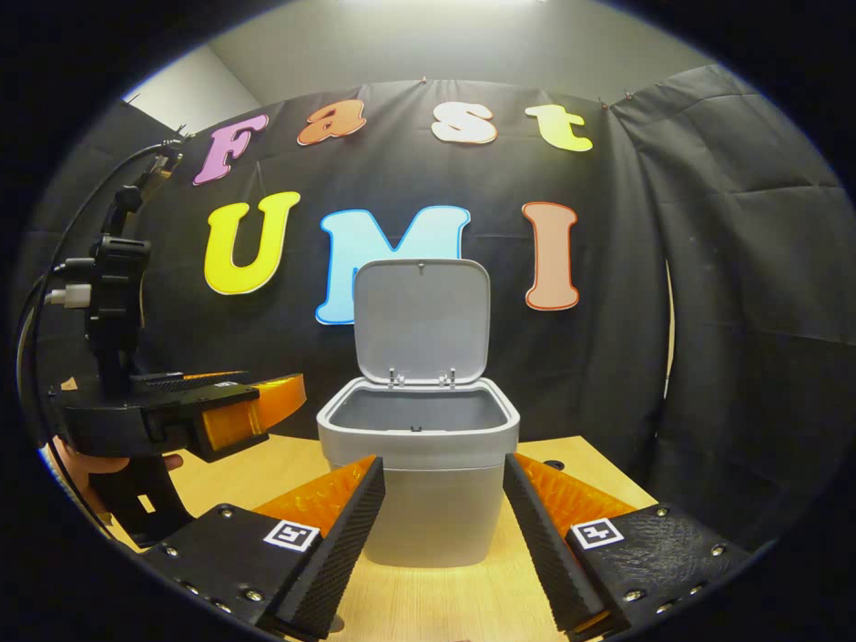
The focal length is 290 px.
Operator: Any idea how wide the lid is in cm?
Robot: Best guess: 18.5 centimetres.
